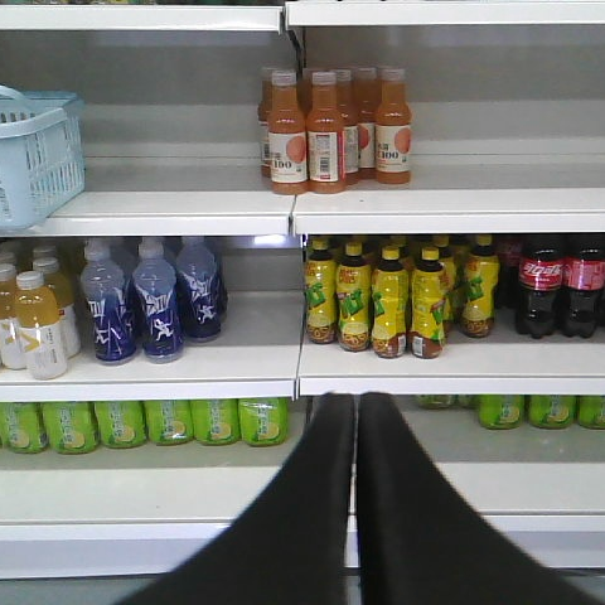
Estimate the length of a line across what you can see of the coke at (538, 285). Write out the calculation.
Actual span ≈ 7.1 cm
Endpoints: (520, 284), (559, 287)
Span in pixels = √((559 − 520)² + (287 − 284)²) = 39 px
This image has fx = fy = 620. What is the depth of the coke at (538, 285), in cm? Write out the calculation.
Distance from the camera = focal length × actual span ÷ span in pixels = 620 × 7.1 ÷ 39 = 112.9 cm
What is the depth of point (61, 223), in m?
0.956
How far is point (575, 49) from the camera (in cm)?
119.7
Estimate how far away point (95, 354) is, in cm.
115.1
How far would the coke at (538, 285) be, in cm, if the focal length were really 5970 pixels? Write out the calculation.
Distance from the camera = focal length × actual span ÷ span in pixels = 5970 × 7.1 ÷ 39 = 1086.8 cm
